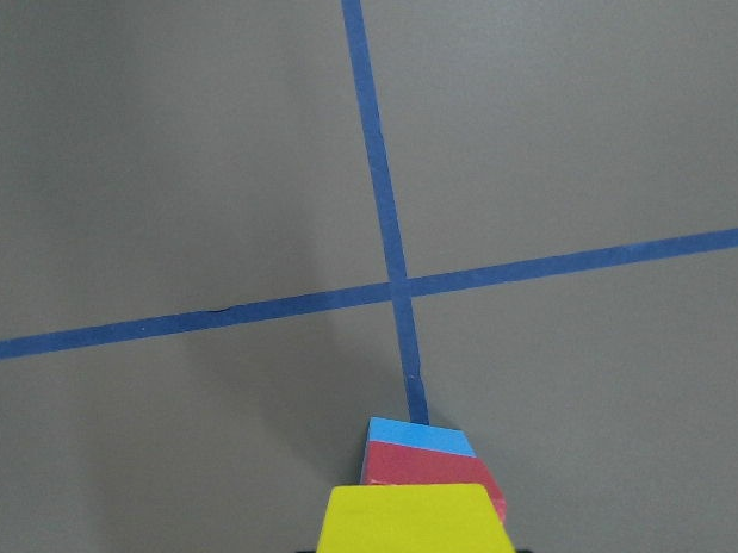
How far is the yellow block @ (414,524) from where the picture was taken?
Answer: 5.9 in.
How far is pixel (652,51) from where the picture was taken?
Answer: 11.4 in.
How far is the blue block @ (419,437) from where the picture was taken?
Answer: 10.6 in.
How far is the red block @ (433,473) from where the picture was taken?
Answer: 8.8 in.
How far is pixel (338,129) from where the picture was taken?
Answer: 11.4 in.
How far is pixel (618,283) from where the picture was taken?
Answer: 11.5 in.
